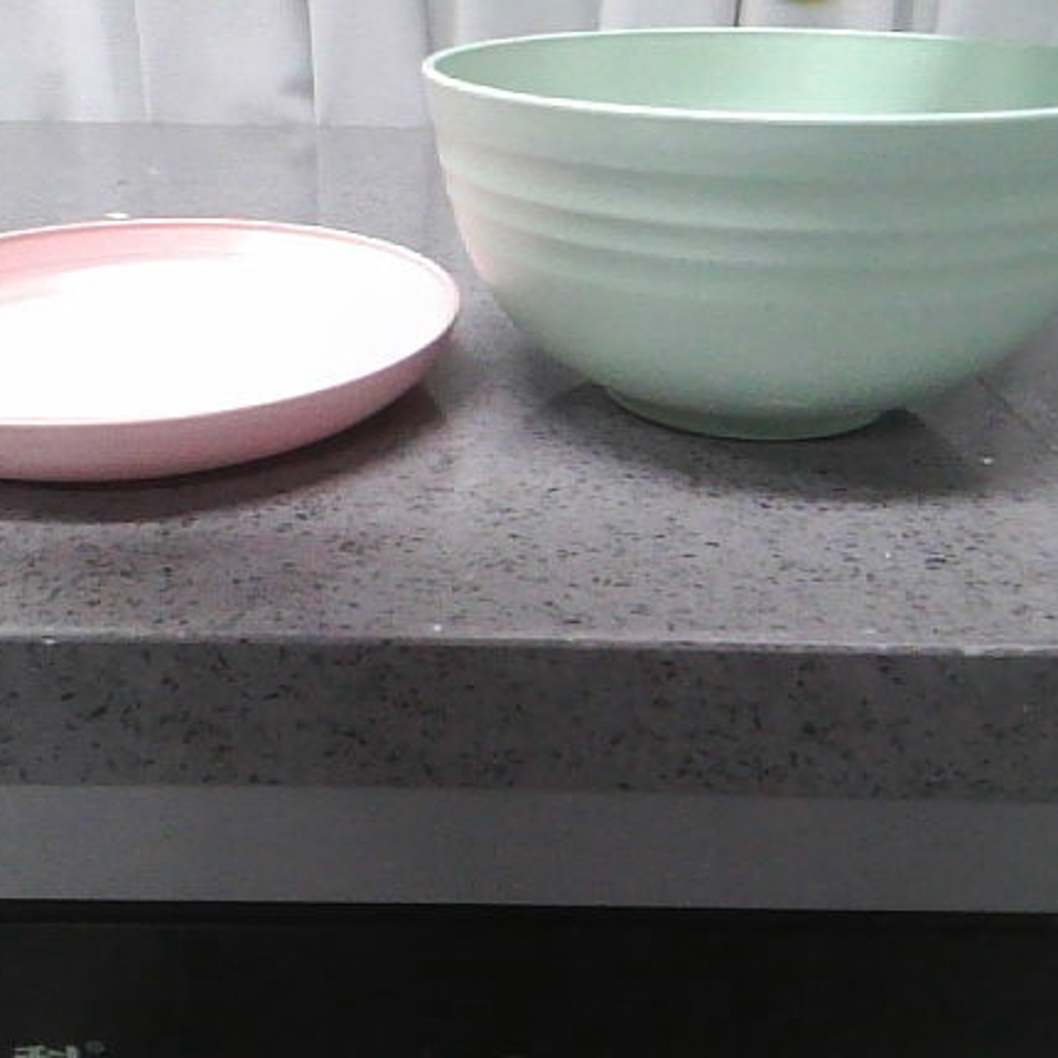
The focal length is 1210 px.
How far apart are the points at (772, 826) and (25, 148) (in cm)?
74.7
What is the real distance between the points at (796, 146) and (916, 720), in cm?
12.4
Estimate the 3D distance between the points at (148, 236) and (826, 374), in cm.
27.2
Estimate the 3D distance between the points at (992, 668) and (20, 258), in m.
0.349
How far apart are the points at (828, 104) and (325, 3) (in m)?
0.469
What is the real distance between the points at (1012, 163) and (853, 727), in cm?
12.6
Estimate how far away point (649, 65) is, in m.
0.429
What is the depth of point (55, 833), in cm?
29.7
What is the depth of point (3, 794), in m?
0.293
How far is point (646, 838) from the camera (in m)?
0.294
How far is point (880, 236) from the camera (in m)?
0.264
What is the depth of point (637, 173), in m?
0.268
